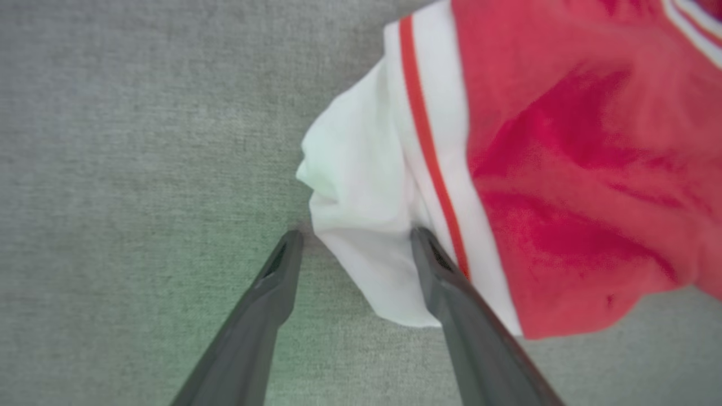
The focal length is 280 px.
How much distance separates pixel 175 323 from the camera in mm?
96

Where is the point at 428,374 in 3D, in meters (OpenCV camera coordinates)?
(0.029, 0.077, 0.116)

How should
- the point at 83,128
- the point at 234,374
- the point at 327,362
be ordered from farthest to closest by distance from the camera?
1. the point at 327,362
2. the point at 83,128
3. the point at 234,374

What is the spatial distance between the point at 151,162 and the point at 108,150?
1.4cm

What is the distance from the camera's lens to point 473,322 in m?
0.065

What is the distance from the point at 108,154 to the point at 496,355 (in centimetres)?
12.5

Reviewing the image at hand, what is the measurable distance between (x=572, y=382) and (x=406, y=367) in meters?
0.089

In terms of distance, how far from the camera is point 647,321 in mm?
130

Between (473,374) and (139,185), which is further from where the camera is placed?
(139,185)

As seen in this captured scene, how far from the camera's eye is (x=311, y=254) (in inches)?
3.92

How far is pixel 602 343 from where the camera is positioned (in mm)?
128

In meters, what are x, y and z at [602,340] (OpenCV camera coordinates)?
(0.117, 0.071, 0.128)

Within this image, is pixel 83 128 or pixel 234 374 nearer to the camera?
pixel 234 374

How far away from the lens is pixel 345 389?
0.112 metres

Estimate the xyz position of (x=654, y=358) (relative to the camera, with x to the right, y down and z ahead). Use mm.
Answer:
(156, 88, 136)

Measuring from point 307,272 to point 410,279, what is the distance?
0.037 metres

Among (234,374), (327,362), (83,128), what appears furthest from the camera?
(327,362)

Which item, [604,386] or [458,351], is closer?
[458,351]

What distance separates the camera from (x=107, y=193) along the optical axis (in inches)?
3.48

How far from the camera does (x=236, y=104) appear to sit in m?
0.091

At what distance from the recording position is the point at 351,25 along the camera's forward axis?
0.094 m

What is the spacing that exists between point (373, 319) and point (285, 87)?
0.298ft

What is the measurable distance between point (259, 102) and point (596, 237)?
131 mm
